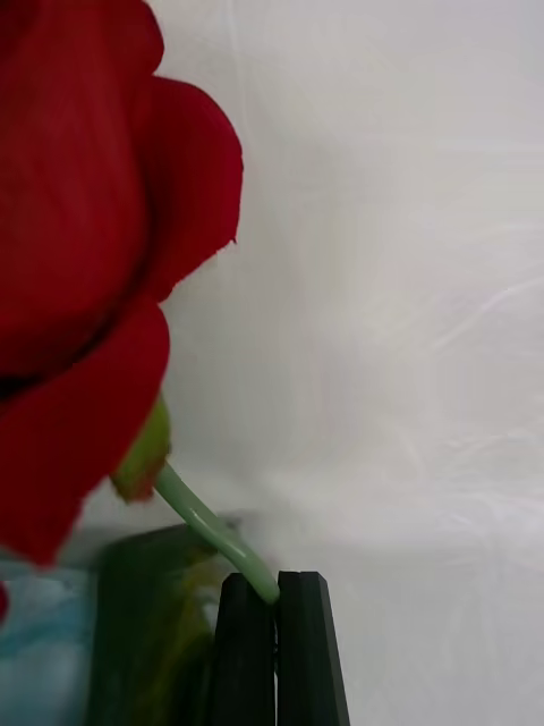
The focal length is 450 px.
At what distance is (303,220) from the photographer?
0.098 meters

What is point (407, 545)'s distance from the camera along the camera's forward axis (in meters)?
0.115

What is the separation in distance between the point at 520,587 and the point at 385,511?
4.6 cm

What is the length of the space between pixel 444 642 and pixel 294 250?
0.113 m

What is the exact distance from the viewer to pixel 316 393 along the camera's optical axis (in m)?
0.107

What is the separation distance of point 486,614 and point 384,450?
0.189ft

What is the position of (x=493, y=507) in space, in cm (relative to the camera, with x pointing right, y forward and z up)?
(5.9, 11.5, -3.7)

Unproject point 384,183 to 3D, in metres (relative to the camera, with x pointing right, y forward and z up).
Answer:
(0.026, 0.097, 0.040)

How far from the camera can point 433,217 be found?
9.9 cm

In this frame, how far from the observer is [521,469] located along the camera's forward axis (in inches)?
4.45

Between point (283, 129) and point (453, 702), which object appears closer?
point (283, 129)

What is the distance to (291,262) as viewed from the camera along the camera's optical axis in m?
0.100

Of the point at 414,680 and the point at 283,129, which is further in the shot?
the point at 414,680

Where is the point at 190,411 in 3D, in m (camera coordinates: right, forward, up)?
(-0.018, 0.106, -0.011)

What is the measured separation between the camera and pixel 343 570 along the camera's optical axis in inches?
4.54

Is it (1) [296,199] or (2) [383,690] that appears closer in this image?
(1) [296,199]

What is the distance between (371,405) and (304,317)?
0.027 metres

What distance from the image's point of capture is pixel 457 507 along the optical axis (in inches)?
4.51

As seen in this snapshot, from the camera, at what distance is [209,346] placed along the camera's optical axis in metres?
0.103
